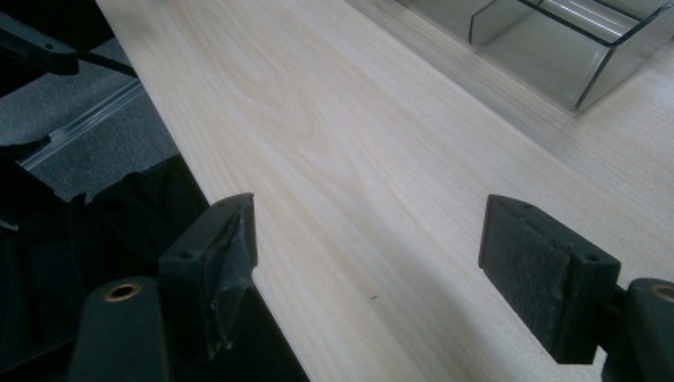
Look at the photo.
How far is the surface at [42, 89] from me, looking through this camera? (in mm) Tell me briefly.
The range from the camera to the surface at [42, 89] is 1400 millimetres.

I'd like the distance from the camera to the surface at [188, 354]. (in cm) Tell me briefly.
From the viewpoint of this photo, the surface at [188, 354] is 6.7 centimetres away.

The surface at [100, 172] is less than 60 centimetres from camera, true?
No

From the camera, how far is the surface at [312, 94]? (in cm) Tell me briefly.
The camera is separated from the surface at [312, 94] by 19.6 centimetres.

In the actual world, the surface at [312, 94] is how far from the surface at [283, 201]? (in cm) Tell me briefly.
The distance from the surface at [312, 94] to the surface at [283, 201] is 6.6 centimetres.

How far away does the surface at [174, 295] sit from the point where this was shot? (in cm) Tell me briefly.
From the viewpoint of this photo, the surface at [174, 295] is 6.5 centimetres away.

